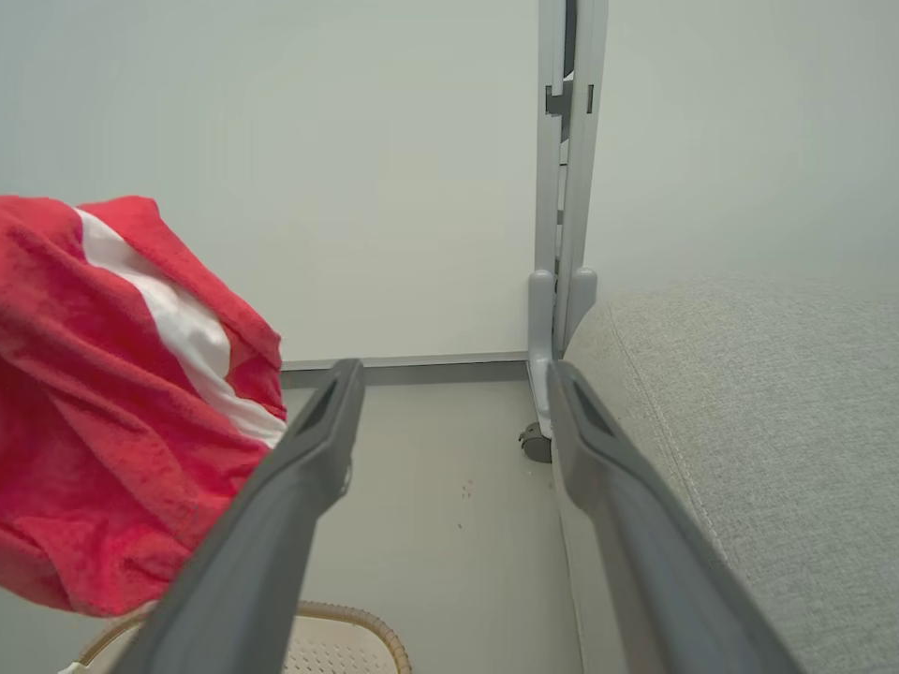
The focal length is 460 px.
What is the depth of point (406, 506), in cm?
66.4
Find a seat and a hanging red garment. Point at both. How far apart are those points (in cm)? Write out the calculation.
Seat: at (823, 450), depth ≈ 24.7 cm
Hanging red garment: at (46, 392), depth ≈ 17.4 cm
Offset across the image ≈ 36.7 cm
Depth offset = 24.7 − 17.4 = 7.3 cm
Total distance = √(offset across the image² + depth offset²) = √(36.7² + 7.3²) = 37.4 cm
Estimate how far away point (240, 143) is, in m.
0.666
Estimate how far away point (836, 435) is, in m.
0.253
